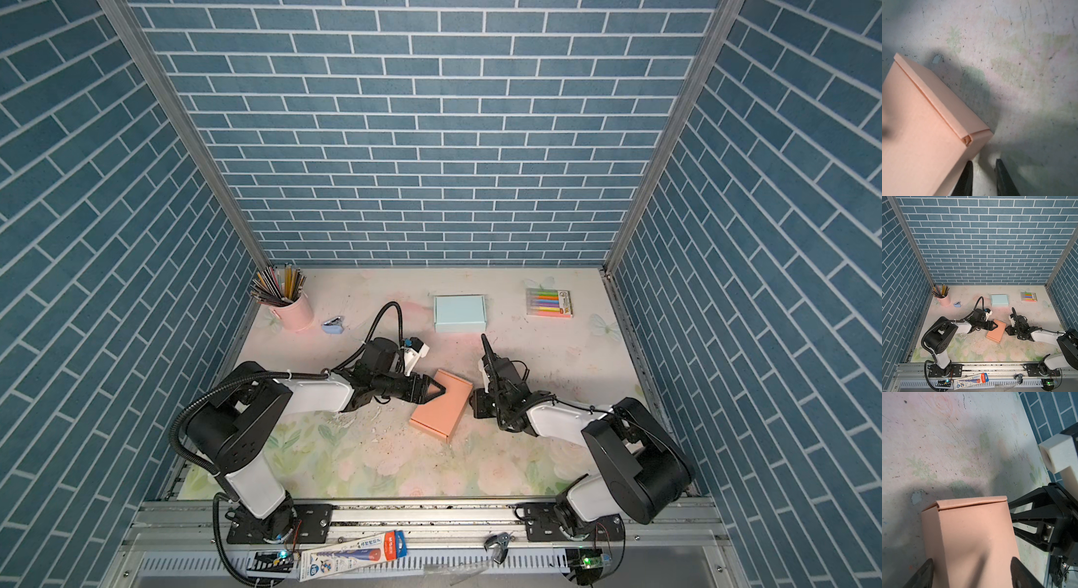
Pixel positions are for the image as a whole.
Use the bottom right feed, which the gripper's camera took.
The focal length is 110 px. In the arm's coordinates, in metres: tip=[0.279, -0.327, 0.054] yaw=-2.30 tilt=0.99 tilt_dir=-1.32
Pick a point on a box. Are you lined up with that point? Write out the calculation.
Box: pixel (971, 536)
Where the gripper would land if it went straight down: (970, 562)
Gap right in the picture ≈ 0.001 m
Gap up in the picture ≈ 0.020 m
Picture right, in the arm's axes = (cos(yaw), sin(yaw)) = (cos(-2.30), sin(-2.30)) = (-0.666, -0.746)
Picture up, in the arm's axes = (-sin(yaw), cos(yaw)) = (0.746, -0.666)
Move = gap right * picture right + gap up * picture up = 0.001 * (-0.666, -0.746) + 0.020 * (0.746, -0.666) = (0.014, -0.014) m
Goal = tip + move = (0.279, -0.327) + (0.014, -0.014) = (0.293, -0.341) m
Length of the move = sqrt(0.014^2 + (-0.014)^2) = 0.01980 m
Lined up (within 0.02 m)? 0.01980 < 0.02, so yes
